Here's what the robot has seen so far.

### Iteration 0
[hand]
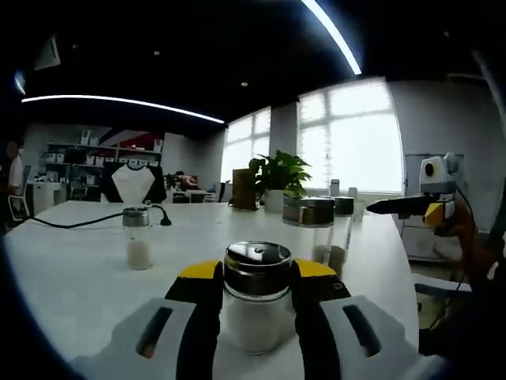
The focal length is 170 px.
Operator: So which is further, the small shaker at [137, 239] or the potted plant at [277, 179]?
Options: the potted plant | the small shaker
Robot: the potted plant
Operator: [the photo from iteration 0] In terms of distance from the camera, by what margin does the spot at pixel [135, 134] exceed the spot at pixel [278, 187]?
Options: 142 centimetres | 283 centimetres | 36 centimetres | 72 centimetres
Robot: 283 centimetres

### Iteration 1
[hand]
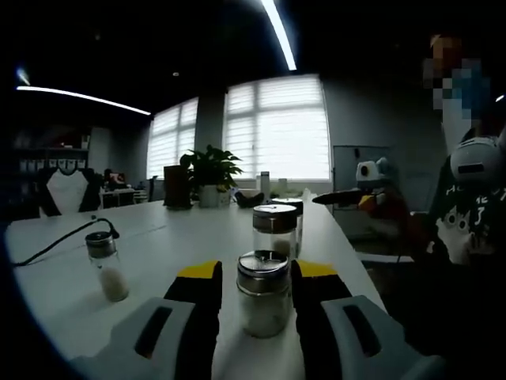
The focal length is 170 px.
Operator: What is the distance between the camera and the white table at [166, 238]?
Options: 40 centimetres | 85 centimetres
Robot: 40 centimetres
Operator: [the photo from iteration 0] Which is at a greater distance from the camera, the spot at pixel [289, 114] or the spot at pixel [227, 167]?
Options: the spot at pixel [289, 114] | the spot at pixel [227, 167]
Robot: the spot at pixel [227, 167]
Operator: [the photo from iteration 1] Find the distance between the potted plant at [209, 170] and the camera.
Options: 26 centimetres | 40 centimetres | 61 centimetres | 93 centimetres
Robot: 93 centimetres
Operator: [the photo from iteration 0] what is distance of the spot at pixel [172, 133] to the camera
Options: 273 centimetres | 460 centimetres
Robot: 460 centimetres
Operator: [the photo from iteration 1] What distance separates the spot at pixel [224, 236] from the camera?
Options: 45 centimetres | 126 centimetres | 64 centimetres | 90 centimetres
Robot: 45 centimetres
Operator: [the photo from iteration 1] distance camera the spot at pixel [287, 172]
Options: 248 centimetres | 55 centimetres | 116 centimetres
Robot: 248 centimetres
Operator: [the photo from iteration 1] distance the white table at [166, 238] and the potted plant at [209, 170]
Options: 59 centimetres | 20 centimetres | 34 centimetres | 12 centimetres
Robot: 59 centimetres
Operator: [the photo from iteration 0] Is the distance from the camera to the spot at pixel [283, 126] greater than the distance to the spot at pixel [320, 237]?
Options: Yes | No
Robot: Yes
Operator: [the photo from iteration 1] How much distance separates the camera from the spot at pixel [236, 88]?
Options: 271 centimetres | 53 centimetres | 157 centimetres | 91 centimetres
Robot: 271 centimetres
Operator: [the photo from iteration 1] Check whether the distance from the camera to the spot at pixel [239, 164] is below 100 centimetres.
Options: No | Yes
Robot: No
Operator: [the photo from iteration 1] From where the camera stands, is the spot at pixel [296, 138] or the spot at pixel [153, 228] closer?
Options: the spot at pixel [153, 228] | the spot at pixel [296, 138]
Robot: the spot at pixel [153, 228]
